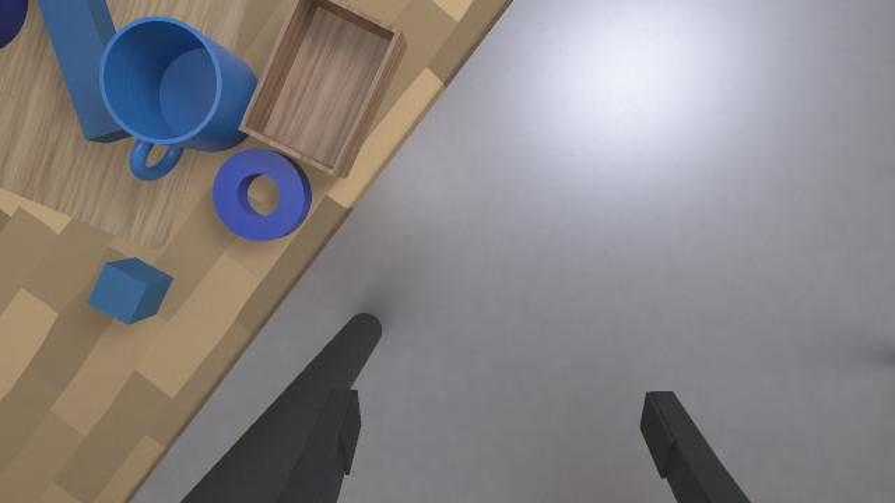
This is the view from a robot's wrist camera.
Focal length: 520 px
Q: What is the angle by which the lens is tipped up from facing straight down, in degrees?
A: 6
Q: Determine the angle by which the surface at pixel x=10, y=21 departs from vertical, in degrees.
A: 2
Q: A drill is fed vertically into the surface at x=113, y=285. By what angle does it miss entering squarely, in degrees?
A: 0
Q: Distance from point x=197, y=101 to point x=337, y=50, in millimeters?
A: 112
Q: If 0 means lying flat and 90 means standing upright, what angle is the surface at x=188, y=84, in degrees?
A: 0
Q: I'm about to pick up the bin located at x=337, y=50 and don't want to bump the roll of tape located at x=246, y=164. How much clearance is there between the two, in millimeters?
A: 4
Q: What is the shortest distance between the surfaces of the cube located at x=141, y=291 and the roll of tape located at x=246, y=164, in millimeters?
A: 67
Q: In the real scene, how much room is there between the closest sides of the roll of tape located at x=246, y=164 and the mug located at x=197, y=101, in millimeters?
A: 10
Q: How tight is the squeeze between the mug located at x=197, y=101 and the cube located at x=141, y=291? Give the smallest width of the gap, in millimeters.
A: 68
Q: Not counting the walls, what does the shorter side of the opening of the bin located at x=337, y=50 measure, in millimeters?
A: 67
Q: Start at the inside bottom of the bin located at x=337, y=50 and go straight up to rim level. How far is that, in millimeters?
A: 33
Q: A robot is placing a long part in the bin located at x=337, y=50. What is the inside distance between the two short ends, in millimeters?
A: 101
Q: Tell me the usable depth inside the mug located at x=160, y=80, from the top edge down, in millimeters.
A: 60
